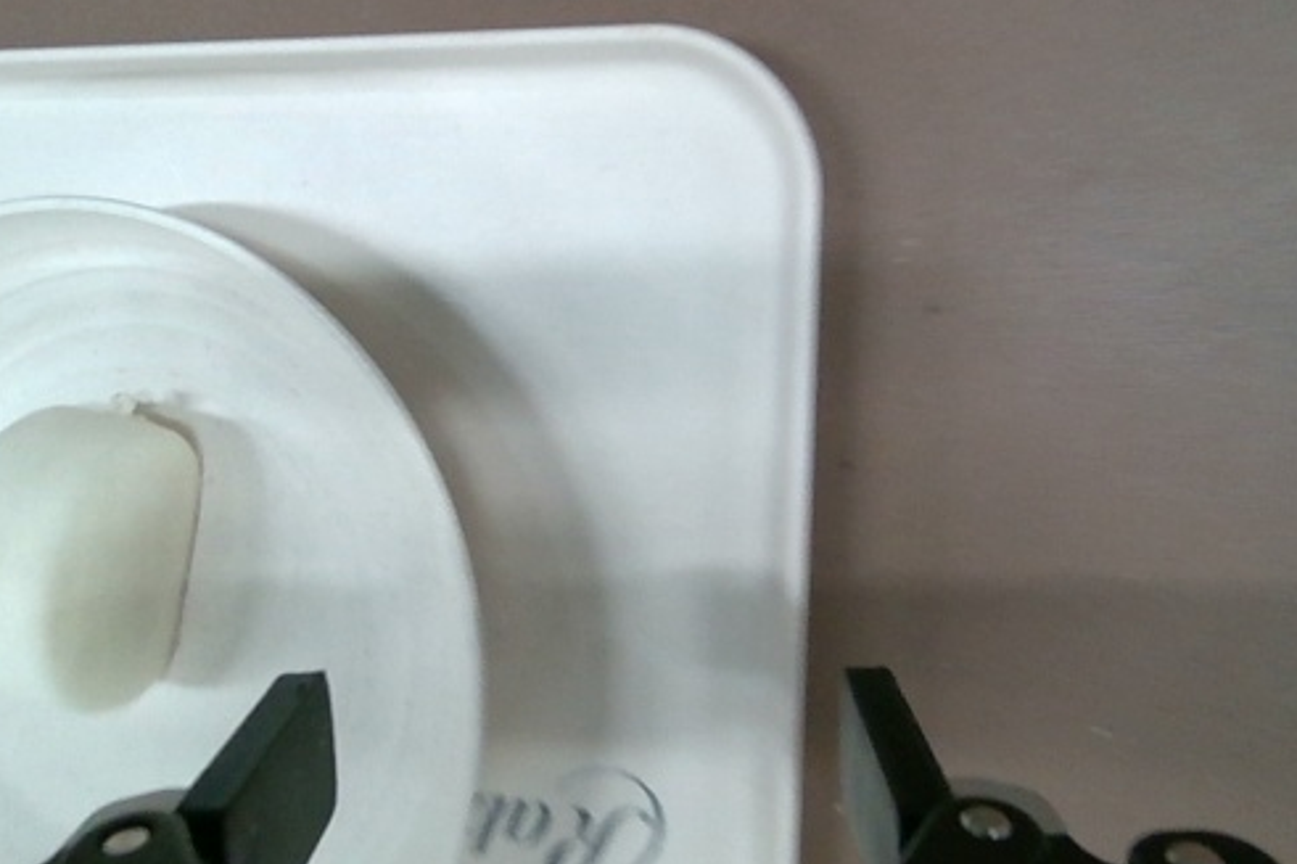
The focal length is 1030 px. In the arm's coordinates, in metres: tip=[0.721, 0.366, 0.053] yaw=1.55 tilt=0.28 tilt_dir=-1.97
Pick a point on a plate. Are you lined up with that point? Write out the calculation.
Plate: at (17, 310)
Where the gripper would land: (668, 604)
Offset right in the picture: about -0.163 m
Offset up in the picture: about 0.065 m
Picture right, in the arm's axes = (cos(yaw), sin(yaw)) = (cos(1.55), sin(1.55)) = (0.021, 1.000)
Picture up, in the arm's axes = (-sin(yaw), cos(yaw)) = (-1.000, 0.021)
Move = offset right * picture right + offset up * picture up = -0.163 * (0.021, 1.000) + 0.065 * (-1.000, 0.021) = (-0.068, -0.162) m
New position = tip + move = (0.721, 0.366) + (-0.068, -0.162) = (0.653, 0.204) m
Distance to move = sqrt((-0.068)^2 + (-0.162)^2) = 0.176 m
Lined up (within 0.02 m)? 0.176 >= 0.02, so no
